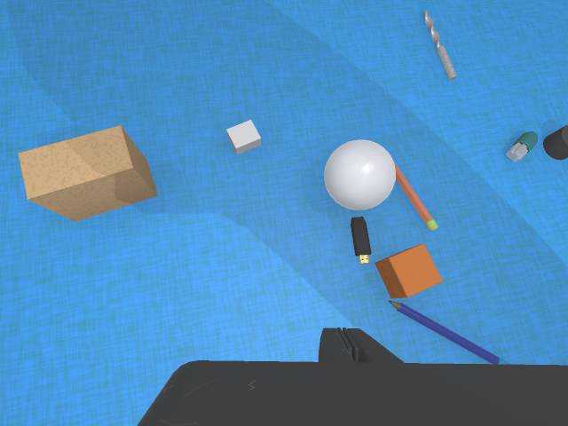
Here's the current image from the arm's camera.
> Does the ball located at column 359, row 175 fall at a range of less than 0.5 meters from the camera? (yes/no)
yes
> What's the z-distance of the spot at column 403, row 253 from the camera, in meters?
0.246 meters, roughly.
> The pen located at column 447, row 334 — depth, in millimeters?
Close to 257 millimeters.
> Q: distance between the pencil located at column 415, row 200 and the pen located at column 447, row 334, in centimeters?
The distance is about 11.2 centimeters.
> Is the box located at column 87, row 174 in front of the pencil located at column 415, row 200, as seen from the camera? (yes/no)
yes
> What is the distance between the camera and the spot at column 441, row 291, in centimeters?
Maybe 27.3 centimeters.
